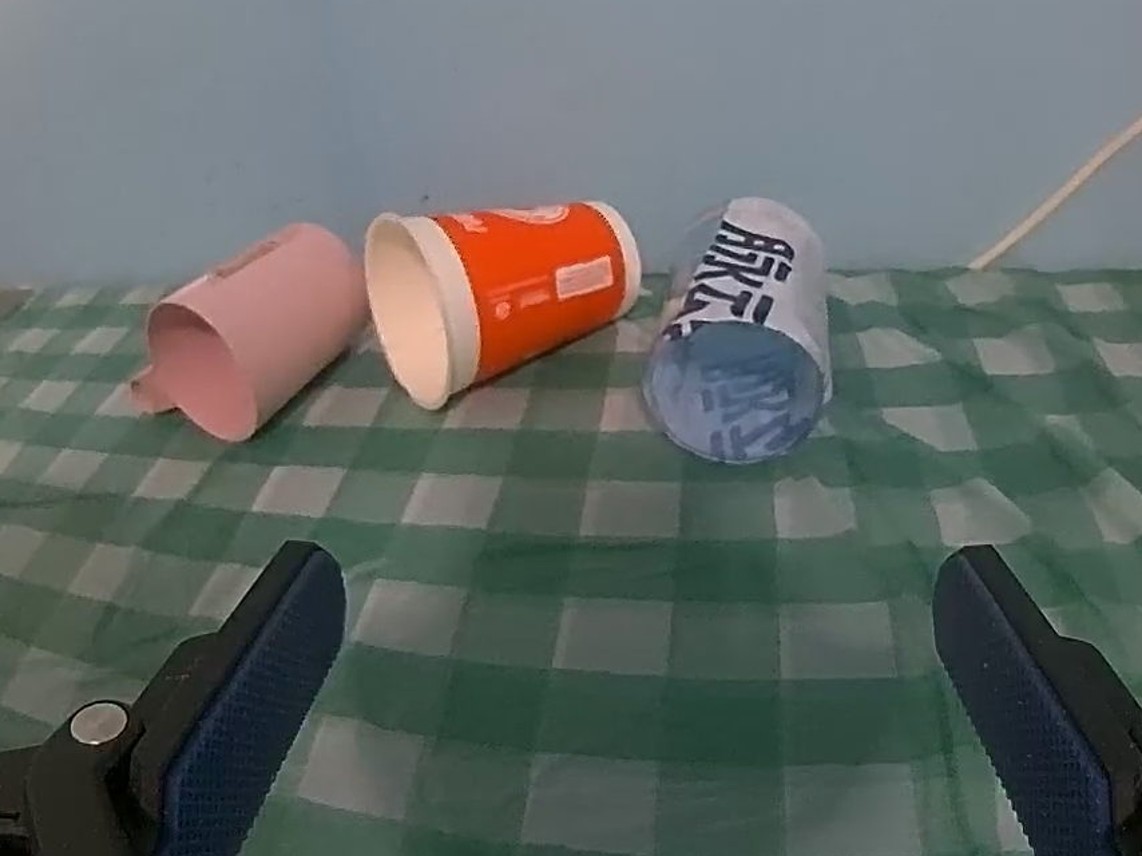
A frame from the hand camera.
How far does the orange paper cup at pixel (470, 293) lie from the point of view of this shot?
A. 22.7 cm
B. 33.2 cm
B. 33.2 cm

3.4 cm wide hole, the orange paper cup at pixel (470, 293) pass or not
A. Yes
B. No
B. No

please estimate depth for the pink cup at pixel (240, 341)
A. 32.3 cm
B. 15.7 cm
A. 32.3 cm

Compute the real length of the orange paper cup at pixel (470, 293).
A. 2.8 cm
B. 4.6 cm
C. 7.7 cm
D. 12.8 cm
D. 12.8 cm

